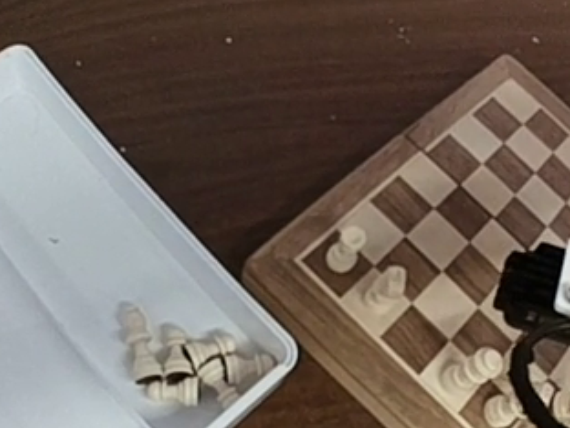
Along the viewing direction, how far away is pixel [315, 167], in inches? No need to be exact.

Estimated at 16 inches.

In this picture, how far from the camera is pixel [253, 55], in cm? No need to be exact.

About 45 centimetres from the camera.

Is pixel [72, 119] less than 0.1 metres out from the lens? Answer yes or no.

no

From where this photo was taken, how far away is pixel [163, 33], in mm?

It's 447 millimetres away.

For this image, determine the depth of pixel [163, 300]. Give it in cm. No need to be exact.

The camera is 34 centimetres from pixel [163, 300].

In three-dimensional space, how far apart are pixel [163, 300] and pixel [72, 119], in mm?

Approximately 124 millimetres.

